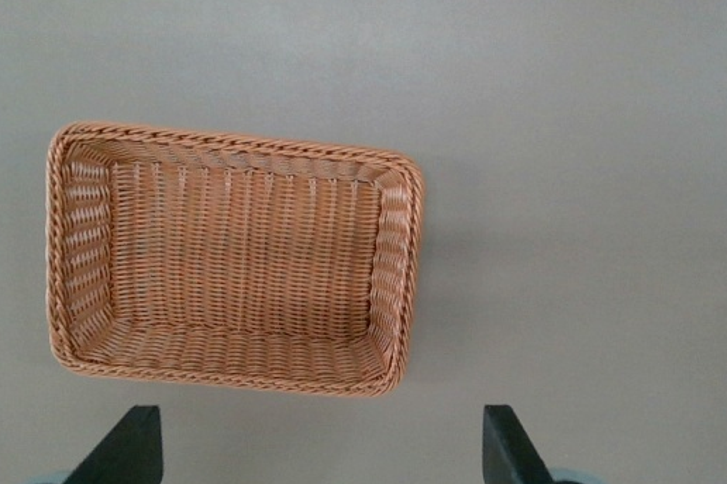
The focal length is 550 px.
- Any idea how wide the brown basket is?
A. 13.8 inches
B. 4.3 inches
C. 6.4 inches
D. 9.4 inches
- D
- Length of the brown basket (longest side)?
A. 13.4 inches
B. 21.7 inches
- A
